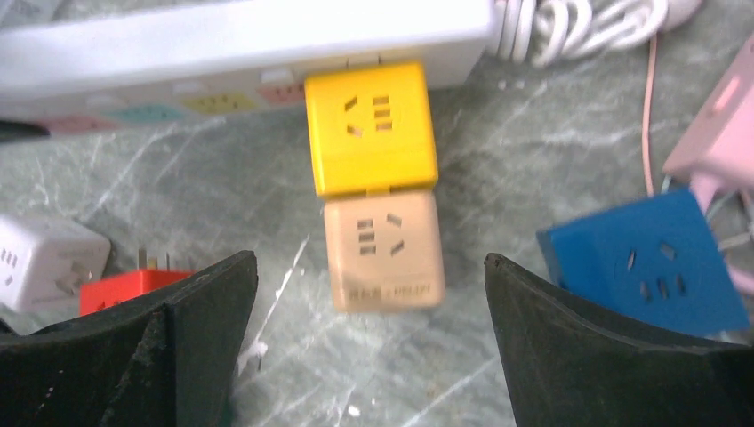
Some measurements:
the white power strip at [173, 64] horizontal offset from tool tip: left 9 cm
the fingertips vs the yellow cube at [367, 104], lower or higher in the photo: lower
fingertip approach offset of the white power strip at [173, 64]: 7 cm
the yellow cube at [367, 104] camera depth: 18 cm
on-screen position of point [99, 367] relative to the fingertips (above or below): below
